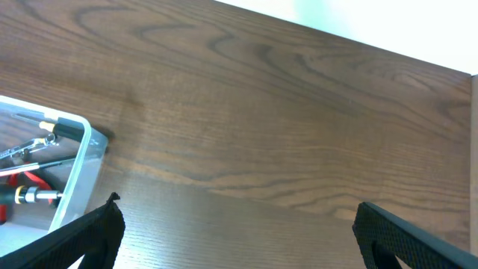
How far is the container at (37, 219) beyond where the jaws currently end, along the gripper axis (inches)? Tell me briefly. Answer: Around 8.0 inches forward.
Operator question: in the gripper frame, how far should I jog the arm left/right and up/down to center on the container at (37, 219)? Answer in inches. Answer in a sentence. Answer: It's 11.9 inches to the left and 7.8 inches down in the gripper's frame.
